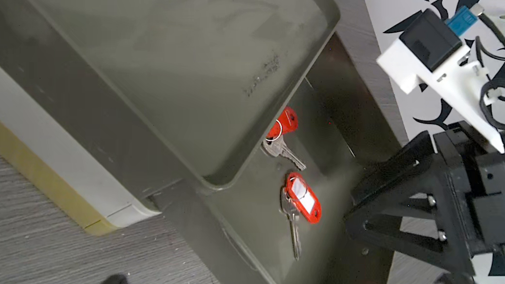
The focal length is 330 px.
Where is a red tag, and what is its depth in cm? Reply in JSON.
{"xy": [299, 191], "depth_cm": 27.0}
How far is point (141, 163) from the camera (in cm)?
15.8
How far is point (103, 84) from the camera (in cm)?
13.2
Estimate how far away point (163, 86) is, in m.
0.16
